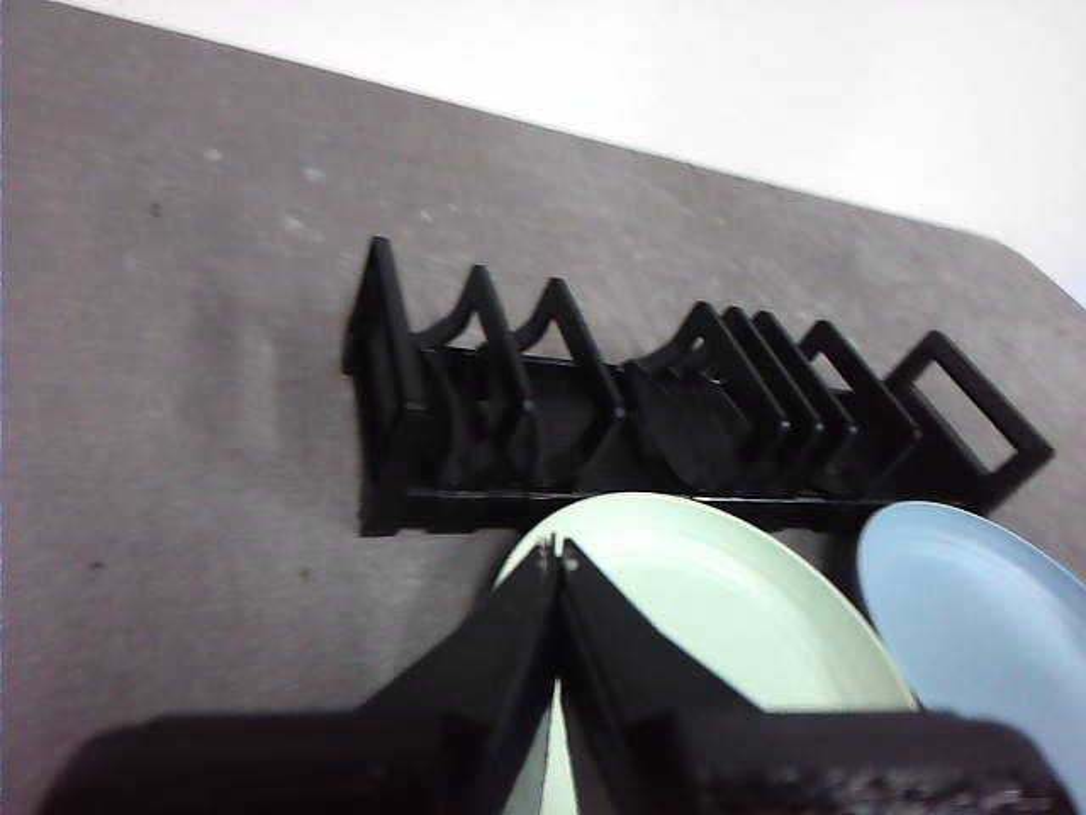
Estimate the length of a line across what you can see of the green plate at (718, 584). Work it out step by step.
True size: about 18.2 cm
Edges: (548, 517), (908, 688)
Size in the image = sqrt((908 - 548)^2 + (688 - 517)^2) = 399 px
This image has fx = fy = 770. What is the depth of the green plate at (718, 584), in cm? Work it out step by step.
Distance = focal length * true size / size in the image = 770 * 18.2 / 399 = 35.1 cm
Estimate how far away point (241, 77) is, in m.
0.60
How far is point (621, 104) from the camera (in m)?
0.77
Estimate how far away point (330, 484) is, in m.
0.35
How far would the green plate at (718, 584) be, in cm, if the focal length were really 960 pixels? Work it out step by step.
Distance = focal length * true size / size in the image = 960 * 18.2 / 399 = 43.8 cm
